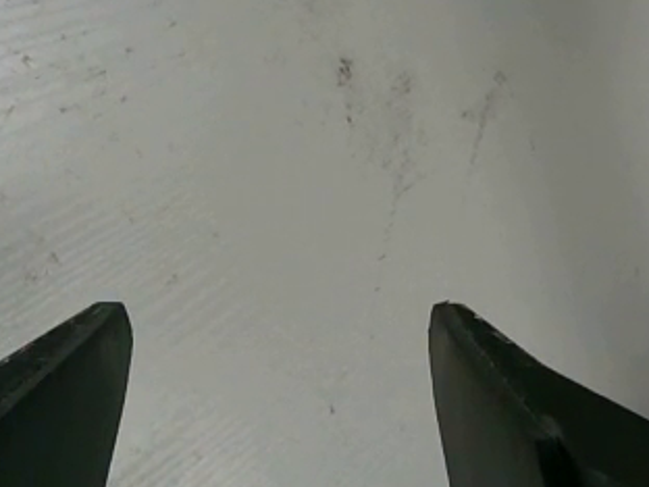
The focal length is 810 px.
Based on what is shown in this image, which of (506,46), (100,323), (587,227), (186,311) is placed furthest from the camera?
(587,227)

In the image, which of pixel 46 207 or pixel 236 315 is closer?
pixel 46 207

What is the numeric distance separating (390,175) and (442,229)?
0.033 meters

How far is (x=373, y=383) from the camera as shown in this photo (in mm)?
274

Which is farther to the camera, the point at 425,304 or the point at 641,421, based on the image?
the point at 425,304

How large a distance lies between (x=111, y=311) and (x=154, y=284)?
79 mm

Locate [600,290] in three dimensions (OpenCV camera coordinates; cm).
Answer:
(13.2, 2.2, 39.2)

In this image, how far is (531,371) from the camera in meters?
0.106

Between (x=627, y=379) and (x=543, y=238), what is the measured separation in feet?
0.301

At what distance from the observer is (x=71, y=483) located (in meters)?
0.115

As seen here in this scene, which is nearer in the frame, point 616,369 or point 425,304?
point 425,304

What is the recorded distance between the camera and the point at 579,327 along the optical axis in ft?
1.225

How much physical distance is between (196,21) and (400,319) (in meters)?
0.123

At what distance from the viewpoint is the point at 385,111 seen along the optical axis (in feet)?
0.978

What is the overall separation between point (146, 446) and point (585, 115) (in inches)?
11.33

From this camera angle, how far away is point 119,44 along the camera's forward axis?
222mm

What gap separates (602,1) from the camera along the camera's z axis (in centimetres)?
43.8

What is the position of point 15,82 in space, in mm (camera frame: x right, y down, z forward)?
(-77, -40, 199)

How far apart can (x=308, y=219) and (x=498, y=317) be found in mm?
107

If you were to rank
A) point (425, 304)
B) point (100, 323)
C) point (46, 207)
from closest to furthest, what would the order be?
point (100, 323) → point (46, 207) → point (425, 304)

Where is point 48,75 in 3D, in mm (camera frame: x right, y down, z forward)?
(-71, -43, 206)

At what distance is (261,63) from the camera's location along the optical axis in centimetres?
25.8

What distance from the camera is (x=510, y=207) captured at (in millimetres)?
348
